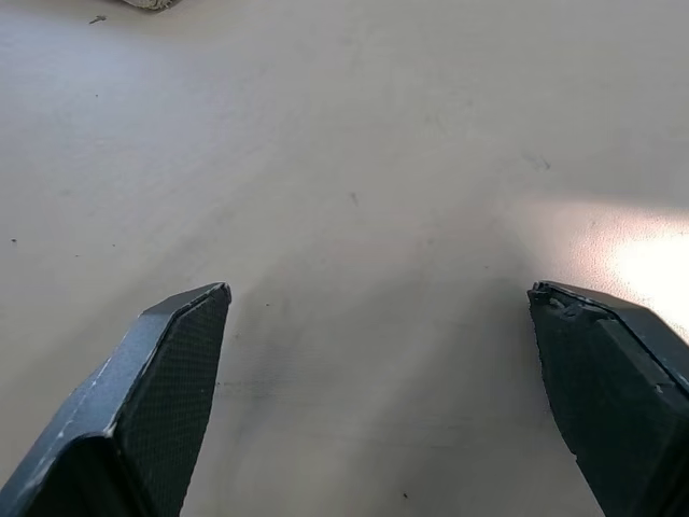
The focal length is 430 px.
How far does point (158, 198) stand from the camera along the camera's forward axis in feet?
0.468

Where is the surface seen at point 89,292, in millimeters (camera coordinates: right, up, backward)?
(-74, -10, -125)

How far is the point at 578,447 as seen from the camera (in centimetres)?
7.5

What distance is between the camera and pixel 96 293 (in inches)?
4.91

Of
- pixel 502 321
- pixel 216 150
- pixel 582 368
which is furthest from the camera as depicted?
pixel 216 150

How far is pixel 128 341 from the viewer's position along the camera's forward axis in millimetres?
68

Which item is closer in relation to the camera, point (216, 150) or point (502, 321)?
point (502, 321)

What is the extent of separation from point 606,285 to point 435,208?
4.9cm

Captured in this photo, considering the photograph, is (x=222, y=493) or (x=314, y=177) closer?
(x=222, y=493)

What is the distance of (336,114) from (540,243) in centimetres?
8.1

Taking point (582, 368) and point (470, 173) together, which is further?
point (470, 173)

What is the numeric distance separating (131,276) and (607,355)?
122 mm

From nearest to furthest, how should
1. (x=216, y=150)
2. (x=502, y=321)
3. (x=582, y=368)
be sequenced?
(x=582, y=368)
(x=502, y=321)
(x=216, y=150)

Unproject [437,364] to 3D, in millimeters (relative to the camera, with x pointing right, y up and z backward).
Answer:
(24, -25, -101)

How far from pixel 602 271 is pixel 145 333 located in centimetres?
10.8

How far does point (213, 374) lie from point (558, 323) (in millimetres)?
71

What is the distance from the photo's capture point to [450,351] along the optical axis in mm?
102

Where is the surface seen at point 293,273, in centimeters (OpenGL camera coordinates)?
(-1.3, -0.4, -12.1)

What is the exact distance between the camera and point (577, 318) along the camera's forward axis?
0.078m

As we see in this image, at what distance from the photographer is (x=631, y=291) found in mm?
105

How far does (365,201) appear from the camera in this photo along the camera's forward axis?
13.0 cm

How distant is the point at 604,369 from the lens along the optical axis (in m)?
0.069

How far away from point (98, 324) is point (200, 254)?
3.4 centimetres
